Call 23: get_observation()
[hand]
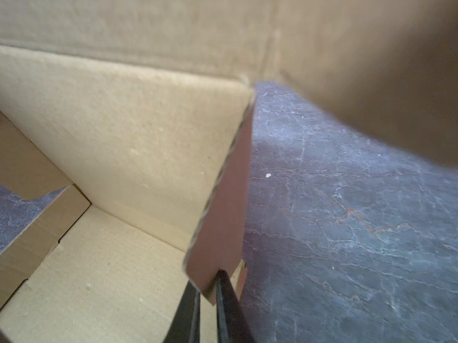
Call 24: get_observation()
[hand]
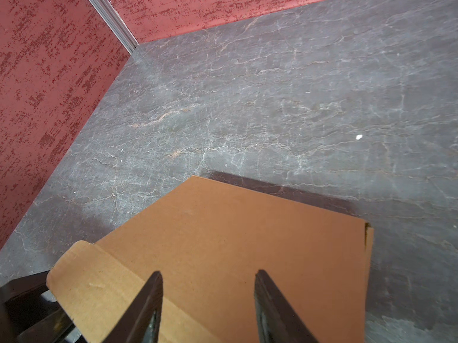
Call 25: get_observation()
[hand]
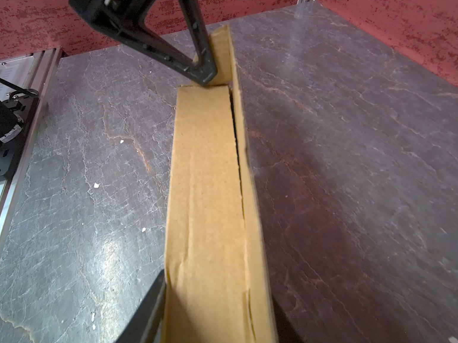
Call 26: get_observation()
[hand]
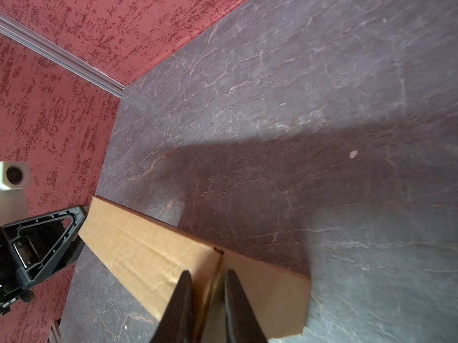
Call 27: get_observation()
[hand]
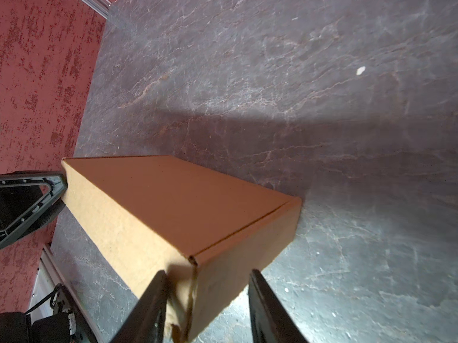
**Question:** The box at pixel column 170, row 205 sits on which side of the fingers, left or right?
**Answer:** Left, I think.

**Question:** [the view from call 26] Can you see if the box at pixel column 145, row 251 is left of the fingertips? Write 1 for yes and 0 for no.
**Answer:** 1

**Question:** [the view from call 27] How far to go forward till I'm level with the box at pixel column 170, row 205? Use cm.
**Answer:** Approximately 4.7cm.

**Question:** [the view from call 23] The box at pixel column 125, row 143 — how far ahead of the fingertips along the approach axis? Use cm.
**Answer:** About 3.1cm along the axis.

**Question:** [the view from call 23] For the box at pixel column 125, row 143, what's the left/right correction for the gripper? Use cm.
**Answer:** Maybe 3.8cm to the left.

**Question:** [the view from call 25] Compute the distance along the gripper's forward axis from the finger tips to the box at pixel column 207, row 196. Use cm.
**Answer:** I'd say 2.4cm.

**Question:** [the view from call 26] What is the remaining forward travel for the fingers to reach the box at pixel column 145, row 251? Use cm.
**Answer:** Roughly 3.3cm.

